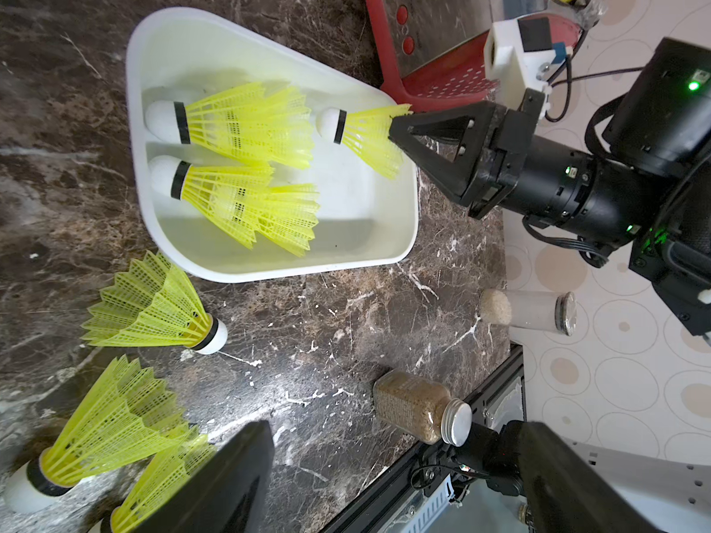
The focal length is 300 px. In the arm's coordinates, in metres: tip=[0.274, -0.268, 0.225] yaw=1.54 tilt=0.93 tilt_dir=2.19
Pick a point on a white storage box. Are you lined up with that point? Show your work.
White storage box: at (193, 54)
Going straight down, the gripper lands at: (210, 346)
Gap right in the image ≈ -0.020 m
Gap up in the image ≈ 0.191 m
Image right, in the arm's axes = (cos(yaw), sin(yaw)) = (cos(1.54), sin(1.54)) = (0.031, 1.000)
Image up, in the arm's axes = (-sin(yaw), cos(yaw)) = (-1.000, 0.031)
Move = gap right × image right + gap up × image up = -0.020 × (0.031, 1.000) + 0.191 × (-1.000, 0.031) = (-0.192, -0.014) m
New position = tip + move = (0.274, -0.268) + (-0.192, -0.014) = (0.082, -0.282) m
Length of the move = √((-0.192)² + (-0.014)²) = 0.193 m
Lined up (within 0.02 m)? 0.193 ≥ 0.02, so no
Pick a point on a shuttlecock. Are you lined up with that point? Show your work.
Shuttlecock: at (148, 312)
Going straight down, the gripper lands at: (210, 346)
Gap right in the image ≈ -0.042 m
Gap up in the image ≈ 0.029 m
Image right, in the arm's axes = (cos(yaw), sin(yaw)) = (cos(1.54), sin(1.54)) = (0.031, 1.000)
Image up, in the arm's axes = (-sin(yaw), cos(yaw)) = (-1.000, 0.031)
Move = gap right × image right + gap up × image up = -0.042 × (0.031, 1.000) + 0.029 × (-1.000, 0.031) = (-0.030, -0.041) m
New position = tip + move = (0.274, -0.268) + (-0.030, -0.041) = (0.244, -0.309) m
Length of the move = √((-0.030)² + (-0.041)²) = 0.051 m
Lined up (within 0.02 m)? 0.051 ≥ 0.02, so no
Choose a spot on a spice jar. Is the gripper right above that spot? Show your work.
Spice jar: at (415, 402)
Going straight down, the gripper lands at: (210, 346)
Gap right in the image ≈ 0.190 m
Gap up in the image ≈ -0.081 m
Image right, in the arm's axes = (cos(yaw), sin(yaw)) = (cos(1.54), sin(1.54)) = (0.031, 1.000)
Image up, in the arm's axes = (-sin(yaw), cos(yaw)) = (-1.000, 0.031)
Move = gap right × image right + gap up × image up = 0.190 × (0.031, 1.000) + (-0.081) × (-1.000, 0.031) = (0.087, 0.187) m
New position = tip + move = (0.274, -0.268) + (0.087, 0.187) = (0.361, -0.081) m
Length of the move = √(0.087² + 0.187²) = 0.206 m
Lined up (within 0.02 m)? 0.206 ≥ 0.02, so no
